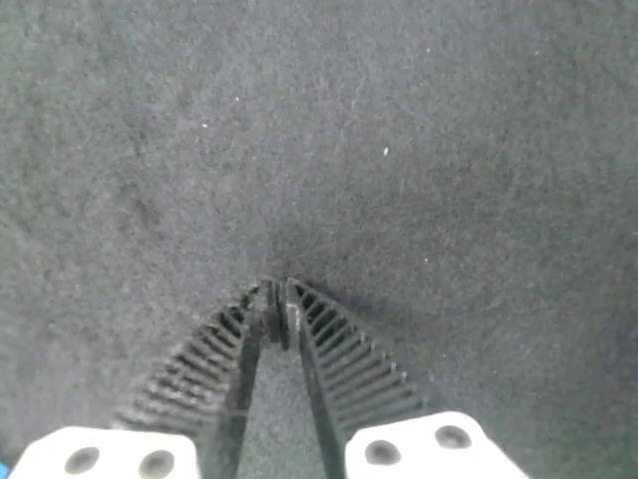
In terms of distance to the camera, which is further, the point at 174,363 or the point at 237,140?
the point at 237,140

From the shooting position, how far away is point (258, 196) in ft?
0.40

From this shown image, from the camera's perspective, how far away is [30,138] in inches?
4.85

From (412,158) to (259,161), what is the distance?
0.04 metres

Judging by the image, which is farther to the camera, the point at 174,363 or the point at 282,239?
the point at 282,239

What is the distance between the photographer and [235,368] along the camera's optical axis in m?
0.09

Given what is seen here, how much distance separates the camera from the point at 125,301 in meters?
0.13

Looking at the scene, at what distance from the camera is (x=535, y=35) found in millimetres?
114

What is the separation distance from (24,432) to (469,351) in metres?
0.13

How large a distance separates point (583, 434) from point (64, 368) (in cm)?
14.8

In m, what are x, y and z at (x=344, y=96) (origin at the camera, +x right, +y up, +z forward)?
(0.008, 0.036, 0.118)

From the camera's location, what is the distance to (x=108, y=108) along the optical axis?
121mm

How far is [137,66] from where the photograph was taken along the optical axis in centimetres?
12.0

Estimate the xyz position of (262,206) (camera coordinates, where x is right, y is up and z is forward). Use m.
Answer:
(-0.014, 0.007, 0.123)

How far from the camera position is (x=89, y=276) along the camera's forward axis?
0.417ft

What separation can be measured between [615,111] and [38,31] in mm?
151

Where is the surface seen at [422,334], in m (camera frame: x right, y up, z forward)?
(0.030, -0.028, 0.125)

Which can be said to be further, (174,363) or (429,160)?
(429,160)

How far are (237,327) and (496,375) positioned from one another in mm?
73

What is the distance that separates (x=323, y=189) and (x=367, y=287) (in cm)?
3.0

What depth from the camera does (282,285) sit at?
0.407 ft
